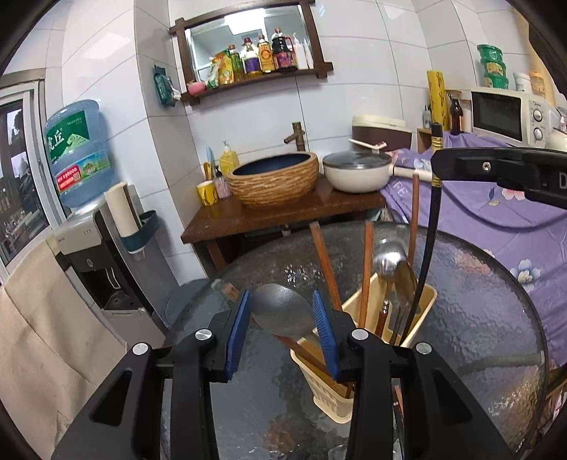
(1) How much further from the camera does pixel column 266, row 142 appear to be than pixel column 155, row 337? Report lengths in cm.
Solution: Roughly 28.8 centimetres.
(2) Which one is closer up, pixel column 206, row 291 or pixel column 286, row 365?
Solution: Pretty sure it's pixel column 286, row 365.
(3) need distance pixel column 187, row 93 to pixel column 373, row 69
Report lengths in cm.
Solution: approx 98.3 centimetres
